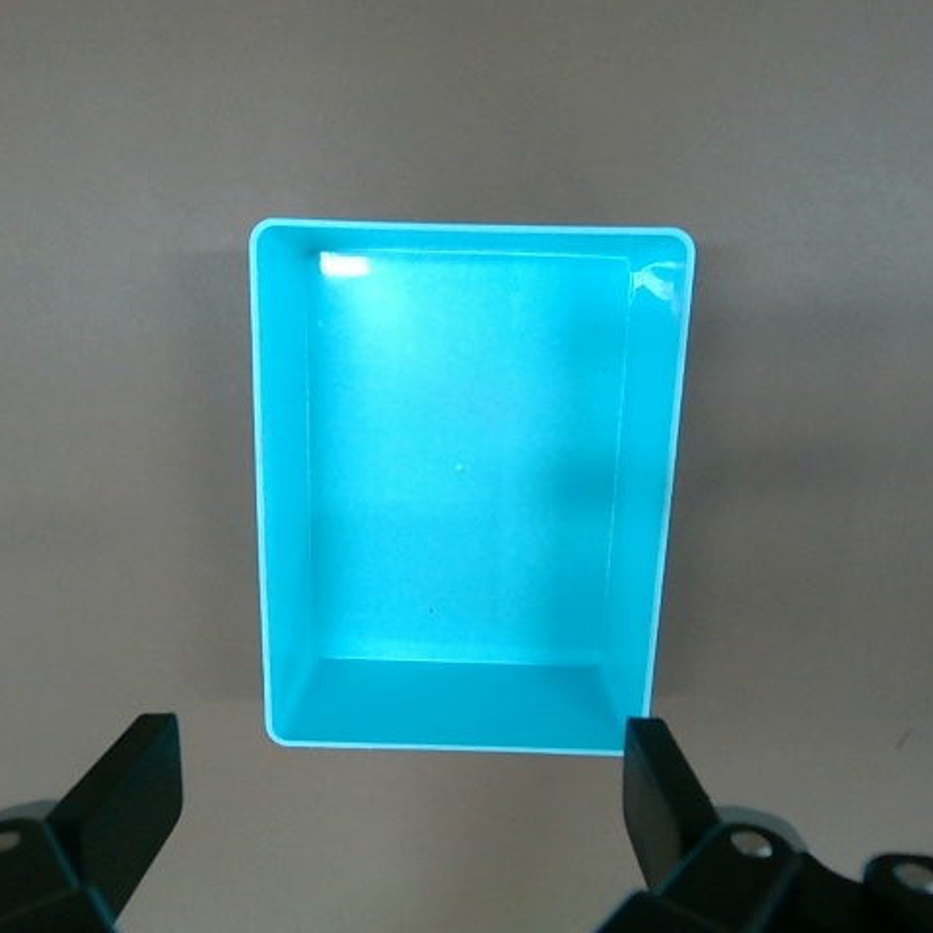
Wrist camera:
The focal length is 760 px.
Q1. Checking alignment with the blue container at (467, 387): does the arm go left or right?
A1. Right

Q2. Suppose you drive the end effector forward by 60 cm. Would you still come up short of the blue container?
A2. Nope

